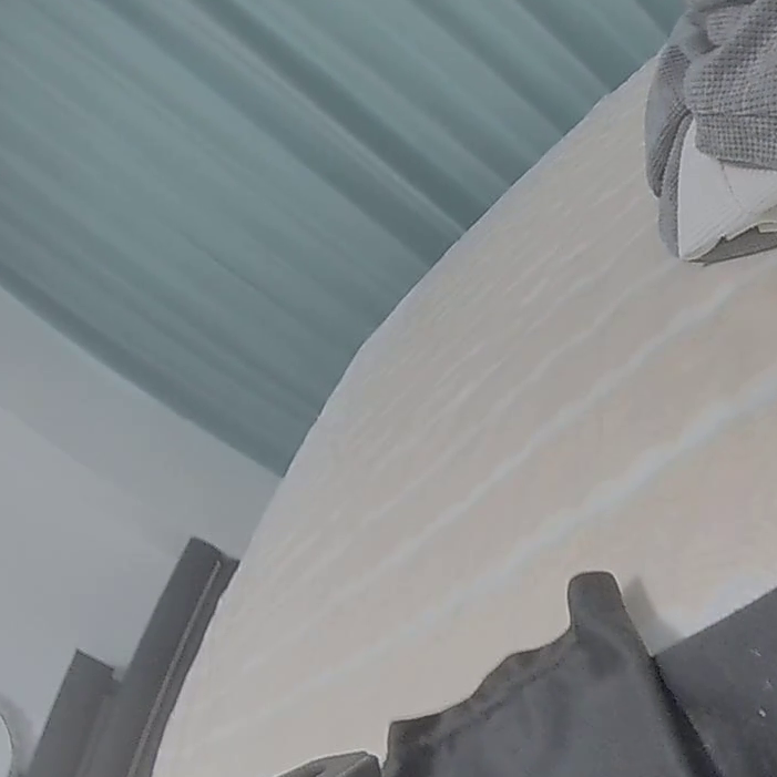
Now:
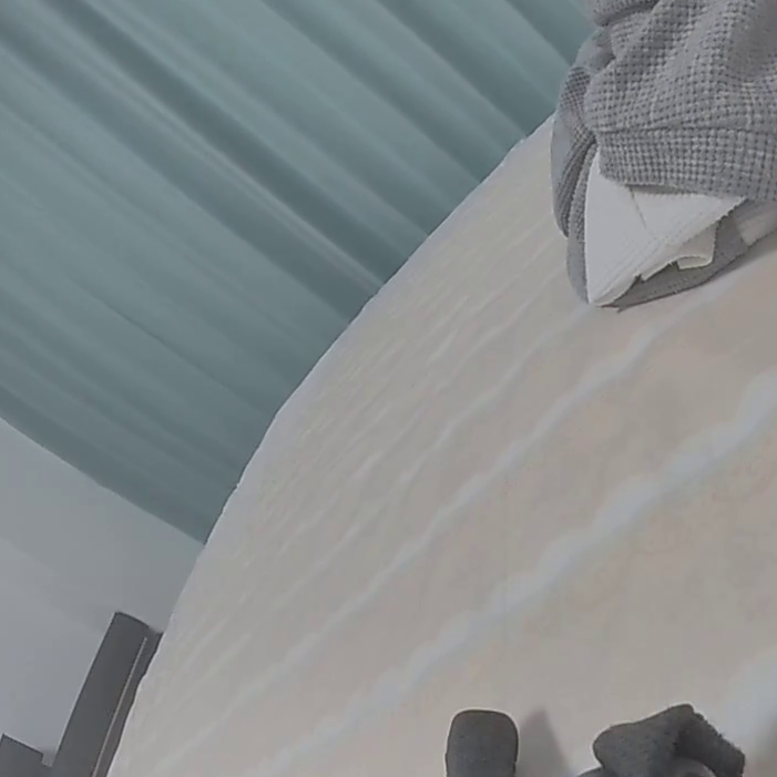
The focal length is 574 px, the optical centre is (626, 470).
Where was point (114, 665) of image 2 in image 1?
[187, 587]
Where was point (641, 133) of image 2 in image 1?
[732, 118]
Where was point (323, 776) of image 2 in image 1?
[424, 652]
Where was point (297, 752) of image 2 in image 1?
[398, 636]
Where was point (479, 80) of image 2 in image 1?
[564, 34]
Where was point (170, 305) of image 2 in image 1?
[256, 246]
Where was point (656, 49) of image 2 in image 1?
[749, 47]
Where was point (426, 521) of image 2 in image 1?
[525, 441]
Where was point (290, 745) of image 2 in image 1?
[391, 631]
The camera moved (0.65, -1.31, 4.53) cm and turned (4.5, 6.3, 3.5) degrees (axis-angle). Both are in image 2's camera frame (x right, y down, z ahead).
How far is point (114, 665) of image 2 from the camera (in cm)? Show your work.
Match in image 1: (187, 587)
Lens distortion: too large to triangulate
Depth by eye ≈ 170.9 cm
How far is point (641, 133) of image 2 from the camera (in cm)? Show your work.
Match in image 1: (732, 118)
Lens distortion: too large to triangulate
Depth by eye ≈ 18.6 cm
